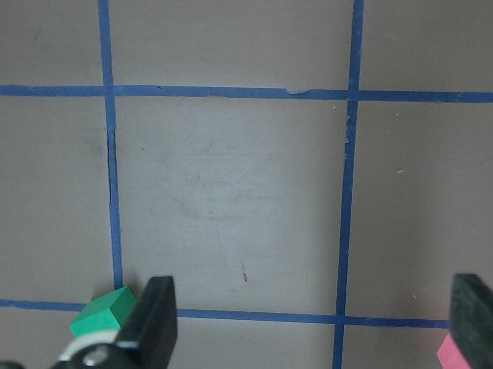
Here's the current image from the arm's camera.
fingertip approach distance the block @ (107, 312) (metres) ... 0.26
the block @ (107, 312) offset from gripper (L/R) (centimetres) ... 19 to the left
